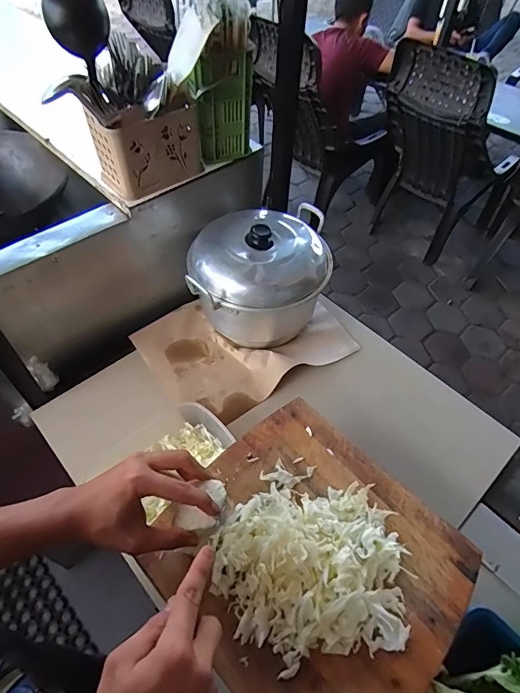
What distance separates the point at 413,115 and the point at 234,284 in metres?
1.693

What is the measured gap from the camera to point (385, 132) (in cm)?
226.0

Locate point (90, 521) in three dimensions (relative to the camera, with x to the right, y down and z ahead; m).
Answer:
(-0.152, 0.158, 0.376)

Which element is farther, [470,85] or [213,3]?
[470,85]

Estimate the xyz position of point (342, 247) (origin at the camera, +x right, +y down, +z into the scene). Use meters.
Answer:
(0.489, -0.586, 2.478)

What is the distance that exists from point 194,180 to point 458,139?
59.73 inches

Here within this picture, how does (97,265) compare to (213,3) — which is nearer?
(213,3)

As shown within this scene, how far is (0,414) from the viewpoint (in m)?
0.762

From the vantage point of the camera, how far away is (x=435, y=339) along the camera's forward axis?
2.042 metres

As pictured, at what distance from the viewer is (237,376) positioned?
0.770m

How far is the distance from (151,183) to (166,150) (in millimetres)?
58

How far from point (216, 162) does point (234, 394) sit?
1.359 ft

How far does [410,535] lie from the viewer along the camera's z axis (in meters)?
0.479

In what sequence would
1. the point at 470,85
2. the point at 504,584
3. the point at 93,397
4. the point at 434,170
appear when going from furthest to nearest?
the point at 434,170 → the point at 470,85 → the point at 93,397 → the point at 504,584

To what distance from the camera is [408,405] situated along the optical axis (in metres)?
0.757

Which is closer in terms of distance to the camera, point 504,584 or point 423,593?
point 423,593

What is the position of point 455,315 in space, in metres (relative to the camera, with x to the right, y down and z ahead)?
(1.006, -0.158, 2.148)

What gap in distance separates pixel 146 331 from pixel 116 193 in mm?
257

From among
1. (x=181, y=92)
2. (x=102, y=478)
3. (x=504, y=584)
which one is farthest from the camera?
(x=181, y=92)

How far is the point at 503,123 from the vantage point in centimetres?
227.8

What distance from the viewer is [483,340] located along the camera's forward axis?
2044mm

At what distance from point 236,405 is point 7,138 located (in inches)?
47.74

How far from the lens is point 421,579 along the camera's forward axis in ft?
1.488
